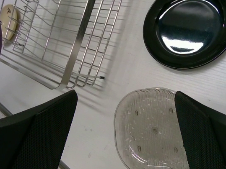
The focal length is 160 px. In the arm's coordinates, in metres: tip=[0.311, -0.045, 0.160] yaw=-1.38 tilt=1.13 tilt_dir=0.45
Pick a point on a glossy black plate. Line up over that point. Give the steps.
Glossy black plate: pixel (191, 20)
Where the gripper would land: (169, 99)
Error right in the image ≈ 0.042 m
Error up in the image ≈ 0.129 m
Image right, in the arm's axes = (cos(yaw), sin(yaw)) = (cos(-1.38), sin(-1.38)) = (0.190, -0.982)
Image up, in the arm's axes = (-sin(yaw), cos(yaw)) = (0.982, 0.190)
Move = error right × image right + error up × image up = 0.042 × (0.190, -0.982) + 0.129 × (0.982, 0.190) = (0.135, -0.017) m
New position = tip + move = (0.311, -0.045) + (0.135, -0.017) = (0.446, -0.062) m
Distance to move = √(0.135² + (-0.017)²) = 0.136 m
Lined up before the move (within 0.02 m)? 0.136 ≥ 0.02, so no
